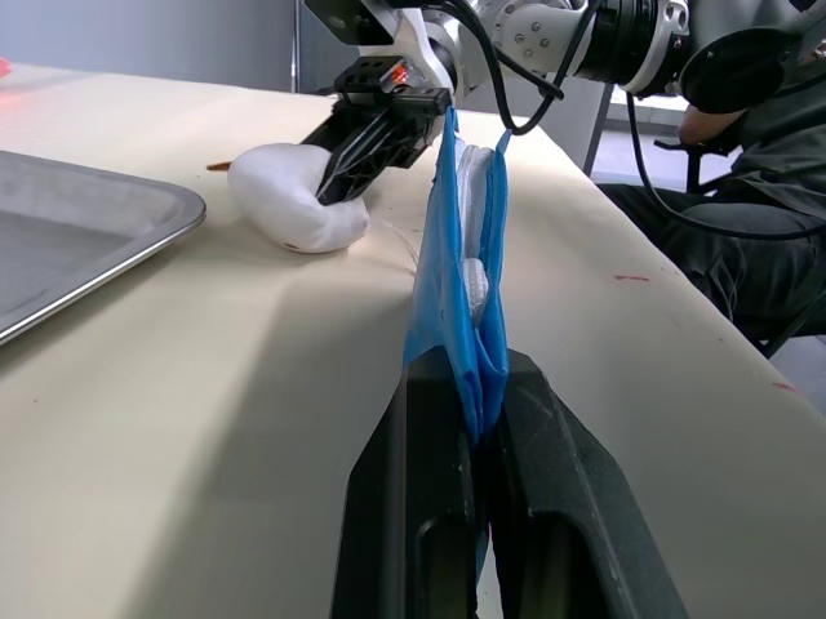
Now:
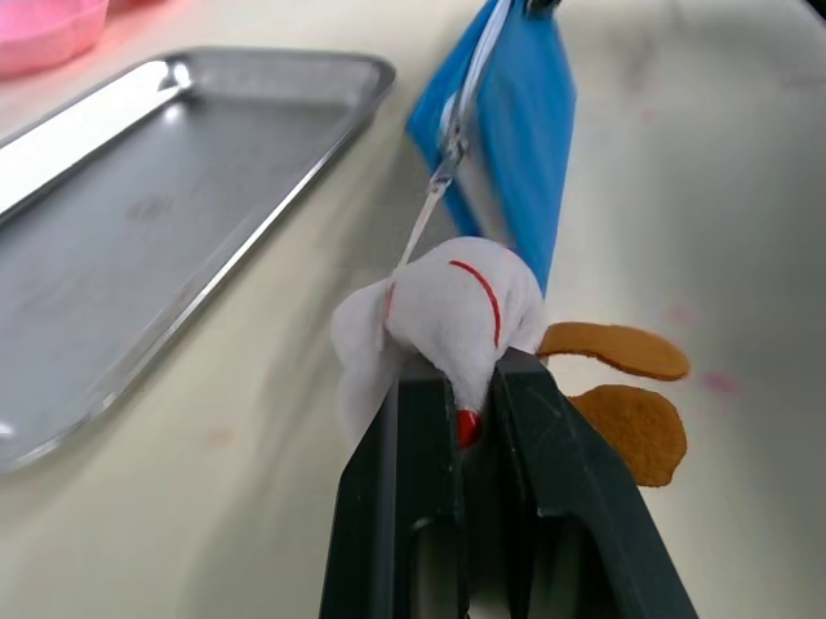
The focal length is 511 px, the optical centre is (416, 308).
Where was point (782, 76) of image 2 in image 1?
[606, 271]
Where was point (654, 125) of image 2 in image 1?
hidden
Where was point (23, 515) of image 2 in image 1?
out of view
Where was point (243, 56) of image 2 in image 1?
[17, 161]
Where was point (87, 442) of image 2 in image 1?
out of view
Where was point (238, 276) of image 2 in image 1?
out of view
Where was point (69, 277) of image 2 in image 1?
out of view
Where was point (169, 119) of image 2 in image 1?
out of view
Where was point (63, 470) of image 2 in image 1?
out of view
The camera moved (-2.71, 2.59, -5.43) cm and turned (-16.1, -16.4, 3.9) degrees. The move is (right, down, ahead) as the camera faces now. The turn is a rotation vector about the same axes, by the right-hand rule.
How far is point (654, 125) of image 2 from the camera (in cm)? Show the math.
Same point in image 1: hidden, so can't triangulate
Estimated depth ~ 27.7 cm
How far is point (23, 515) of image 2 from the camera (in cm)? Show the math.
Same point in image 1: out of view, so can't triangulate
Estimated depth ~ 16.7 cm
